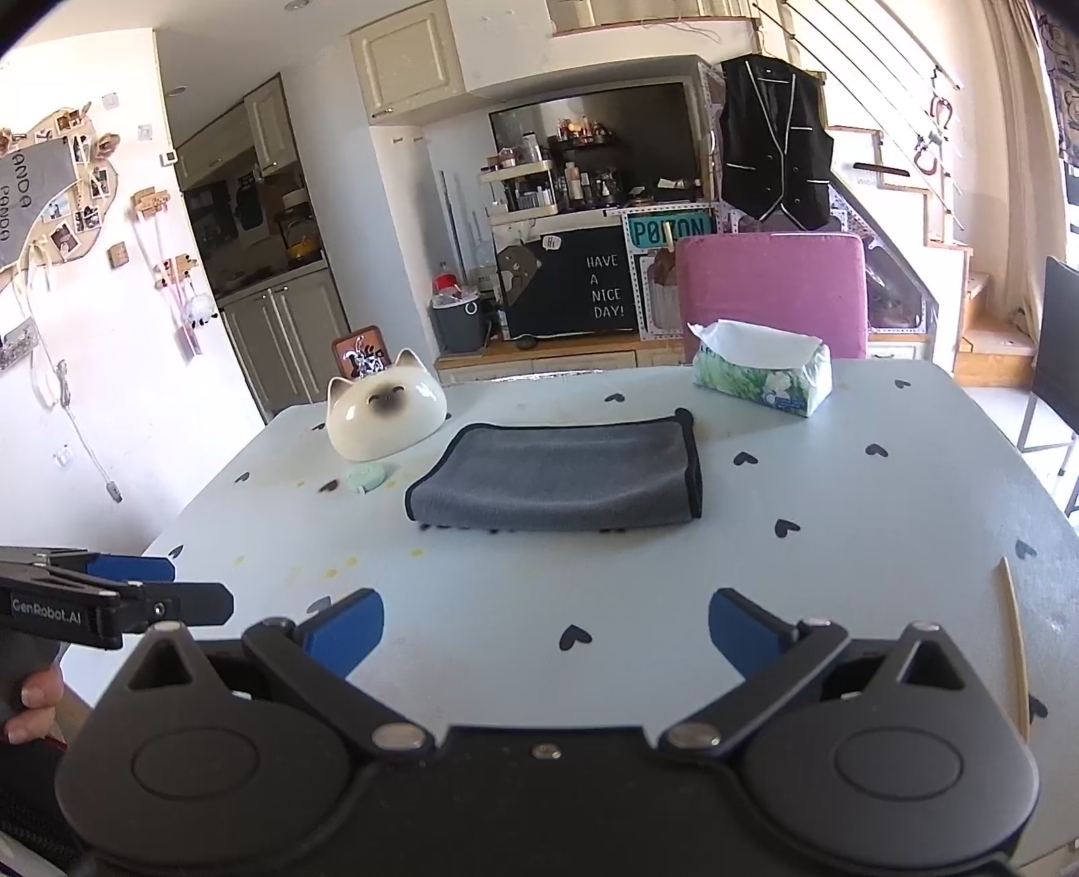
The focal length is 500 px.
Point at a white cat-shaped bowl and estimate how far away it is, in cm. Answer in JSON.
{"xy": [376, 415], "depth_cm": 62.3}
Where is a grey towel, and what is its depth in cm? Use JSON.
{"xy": [620, 476], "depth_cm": 49.9}
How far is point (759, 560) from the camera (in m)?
0.386
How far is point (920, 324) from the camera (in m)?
1.721
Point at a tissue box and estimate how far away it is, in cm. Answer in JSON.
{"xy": [777, 370], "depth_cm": 52.5}
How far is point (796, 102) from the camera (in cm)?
131.2
